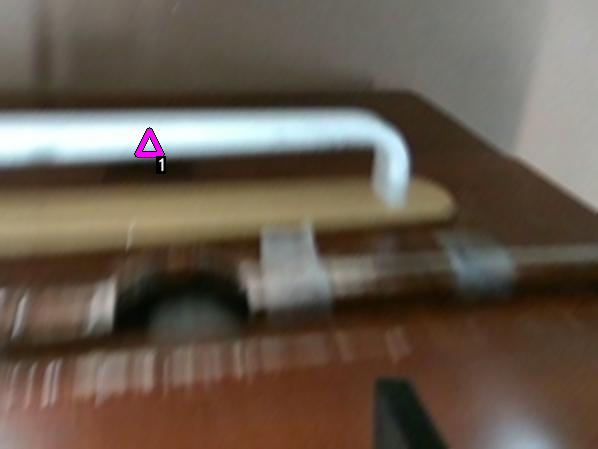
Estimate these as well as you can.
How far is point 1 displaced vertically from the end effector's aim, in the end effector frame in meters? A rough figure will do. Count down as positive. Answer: -0.06
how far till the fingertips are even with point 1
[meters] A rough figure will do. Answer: 0.05
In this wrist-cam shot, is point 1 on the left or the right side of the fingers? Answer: left
